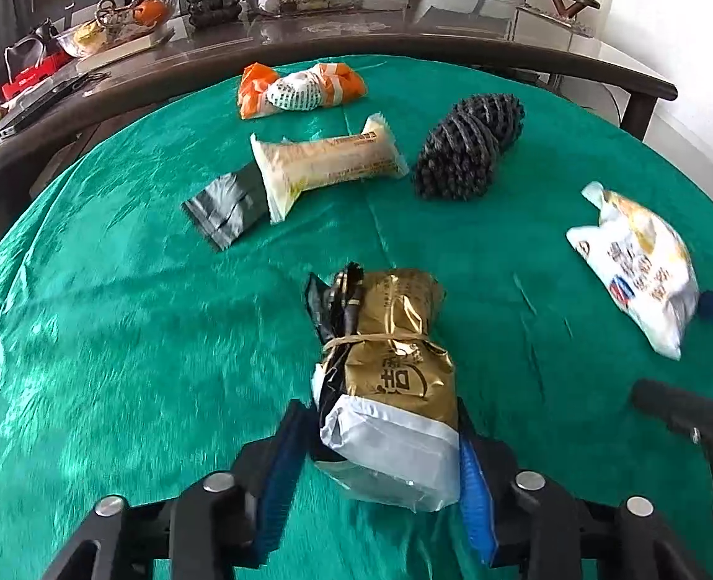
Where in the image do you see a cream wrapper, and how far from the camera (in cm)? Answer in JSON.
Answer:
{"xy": [327, 161], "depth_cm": 18.9}

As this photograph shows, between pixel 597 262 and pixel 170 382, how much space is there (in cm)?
20.6

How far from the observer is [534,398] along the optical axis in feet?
0.428

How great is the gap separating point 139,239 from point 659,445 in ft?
0.932

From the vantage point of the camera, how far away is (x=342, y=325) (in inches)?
4.69

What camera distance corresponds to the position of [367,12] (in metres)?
0.533

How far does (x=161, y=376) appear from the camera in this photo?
14.0cm

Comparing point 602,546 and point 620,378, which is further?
point 620,378

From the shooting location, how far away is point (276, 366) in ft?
0.468

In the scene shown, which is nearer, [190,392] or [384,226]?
[190,392]

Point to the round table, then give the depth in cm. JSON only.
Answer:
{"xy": [99, 339], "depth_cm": 15.1}

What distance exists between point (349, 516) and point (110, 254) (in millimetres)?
190

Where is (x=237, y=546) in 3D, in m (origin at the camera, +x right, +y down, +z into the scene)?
(-0.024, 0.049, 0.059)

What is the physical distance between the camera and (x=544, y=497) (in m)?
0.064

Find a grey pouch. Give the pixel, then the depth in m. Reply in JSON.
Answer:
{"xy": [229, 205], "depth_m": 0.197}

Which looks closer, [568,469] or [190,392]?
[568,469]

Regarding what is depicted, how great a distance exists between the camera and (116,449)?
0.119 m

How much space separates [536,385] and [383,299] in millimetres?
72

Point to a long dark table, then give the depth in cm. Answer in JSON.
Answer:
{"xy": [441, 38], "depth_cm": 40.2}

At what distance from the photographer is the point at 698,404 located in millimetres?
96

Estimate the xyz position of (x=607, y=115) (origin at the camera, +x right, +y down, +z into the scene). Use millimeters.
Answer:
(604, -447, 714)
